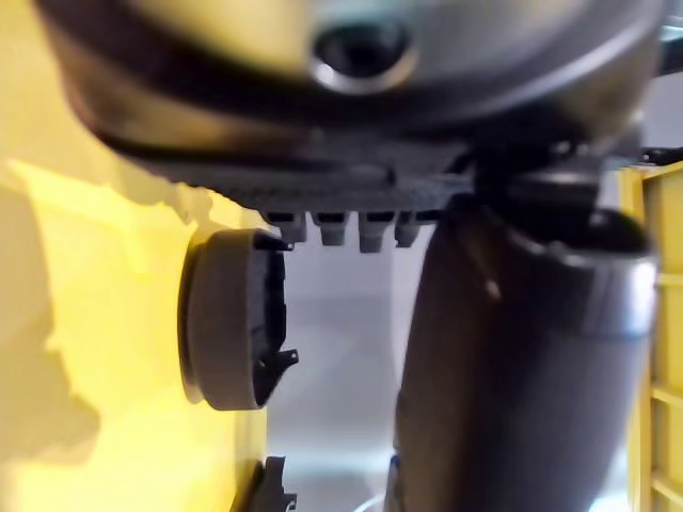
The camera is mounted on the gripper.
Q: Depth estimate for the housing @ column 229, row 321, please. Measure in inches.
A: 7.9 in.
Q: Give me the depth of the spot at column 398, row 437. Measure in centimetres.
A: 8.0 cm.
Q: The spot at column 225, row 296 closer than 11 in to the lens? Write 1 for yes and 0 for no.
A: 1
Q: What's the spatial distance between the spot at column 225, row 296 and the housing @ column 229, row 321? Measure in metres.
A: 0.016 m.
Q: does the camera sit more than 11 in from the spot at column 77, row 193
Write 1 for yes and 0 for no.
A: 0
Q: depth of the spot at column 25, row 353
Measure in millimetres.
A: 99 mm.
